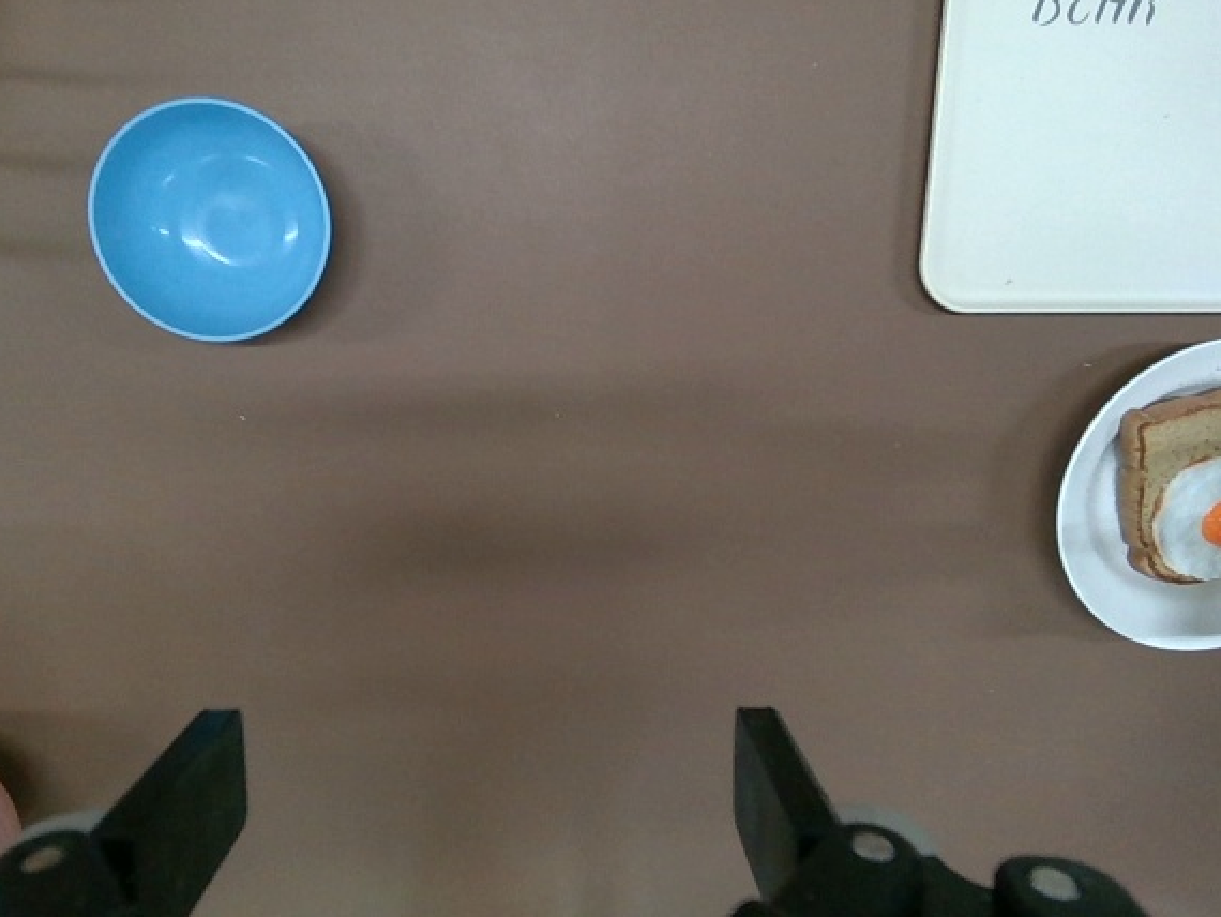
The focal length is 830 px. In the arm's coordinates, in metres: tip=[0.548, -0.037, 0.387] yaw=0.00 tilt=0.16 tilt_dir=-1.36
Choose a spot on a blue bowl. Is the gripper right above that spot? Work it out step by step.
Blue bowl: pixel (210, 221)
Spot straight below the gripper: (507, 361)
Gap right in the image ≈ -0.178 m
Gap up in the image ≈ 0.092 m
Image right, in the arm's axes = (cos(yaw), sin(yaw)) = (cos(0.00), sin(0.00)) = (1.000, 0.000)
Image up, in the arm's axes = (-sin(yaw), cos(yaw)) = (0.000, 1.000)
Move = gap right * image right + gap up * image up = -0.178 * (1.000, 0.000) + 0.092 * (0.000, 1.000) = (-0.178, 0.092) m
Target = tip + move = (0.548, -0.037) + (-0.178, 0.092) = (0.370, 0.055) m
Length of the move = sqrt((-0.178)^2 + 0.092^2) = 0.200 m
Lined up (within 0.02 m)? 0.200 >= 0.02, so no
